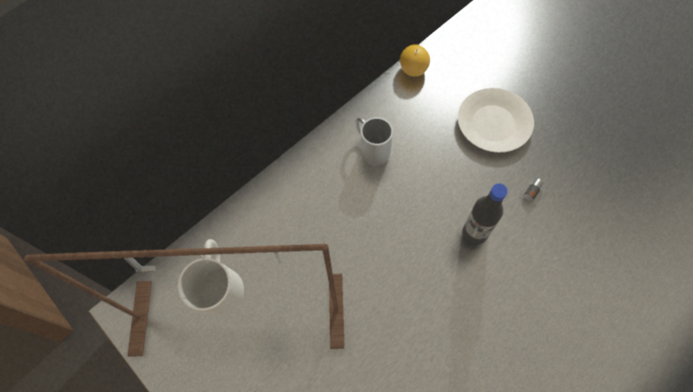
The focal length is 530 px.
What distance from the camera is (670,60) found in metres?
1.403

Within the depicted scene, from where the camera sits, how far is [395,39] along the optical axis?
1.806m

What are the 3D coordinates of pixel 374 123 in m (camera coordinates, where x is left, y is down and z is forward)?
(-0.066, -0.170, 1.248)

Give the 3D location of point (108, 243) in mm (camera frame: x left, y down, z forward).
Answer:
(635, 127, 1427)

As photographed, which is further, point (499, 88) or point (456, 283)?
point (499, 88)

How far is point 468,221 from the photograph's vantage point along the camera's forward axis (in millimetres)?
1154

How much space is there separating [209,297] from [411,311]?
46.5cm

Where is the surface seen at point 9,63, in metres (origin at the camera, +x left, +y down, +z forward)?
(0.552, -0.217, 0.880)

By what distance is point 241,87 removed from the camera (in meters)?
1.377

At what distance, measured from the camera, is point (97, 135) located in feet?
3.702

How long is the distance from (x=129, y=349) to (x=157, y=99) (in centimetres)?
54.0

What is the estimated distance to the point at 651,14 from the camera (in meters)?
1.466

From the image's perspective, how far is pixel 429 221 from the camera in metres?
1.232

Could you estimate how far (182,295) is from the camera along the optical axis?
0.771 meters

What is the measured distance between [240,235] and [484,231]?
54.5 centimetres

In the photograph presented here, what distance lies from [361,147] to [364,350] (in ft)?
1.523

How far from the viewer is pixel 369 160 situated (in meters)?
1.275

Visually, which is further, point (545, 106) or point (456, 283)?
point (545, 106)

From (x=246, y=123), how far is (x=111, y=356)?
943 mm

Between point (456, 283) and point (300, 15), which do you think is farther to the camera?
point (300, 15)

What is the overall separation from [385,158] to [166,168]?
570 millimetres
